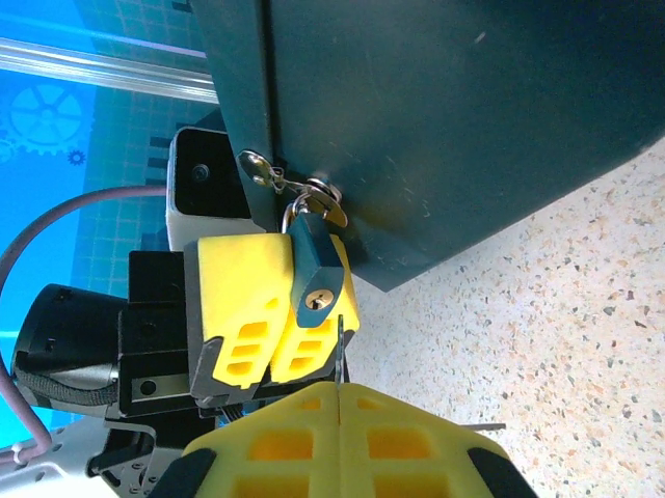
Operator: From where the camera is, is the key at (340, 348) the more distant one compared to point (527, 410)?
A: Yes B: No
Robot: B
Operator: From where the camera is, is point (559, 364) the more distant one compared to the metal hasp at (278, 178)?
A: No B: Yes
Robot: B
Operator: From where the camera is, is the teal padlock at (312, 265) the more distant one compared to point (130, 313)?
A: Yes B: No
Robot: B
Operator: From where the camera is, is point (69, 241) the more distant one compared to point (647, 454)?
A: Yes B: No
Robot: A
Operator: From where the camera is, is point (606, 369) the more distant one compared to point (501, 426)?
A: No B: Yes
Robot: A
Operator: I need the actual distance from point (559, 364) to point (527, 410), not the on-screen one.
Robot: 2.9 cm
